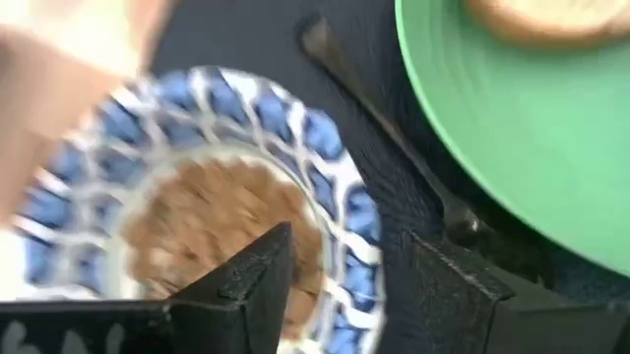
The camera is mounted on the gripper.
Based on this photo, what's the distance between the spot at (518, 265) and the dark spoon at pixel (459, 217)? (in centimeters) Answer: 3.4 centimetres.
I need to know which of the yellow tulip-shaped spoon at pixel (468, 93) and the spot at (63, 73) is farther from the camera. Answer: Not in this picture.
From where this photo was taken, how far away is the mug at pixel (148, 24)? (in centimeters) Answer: Can't see any mug.
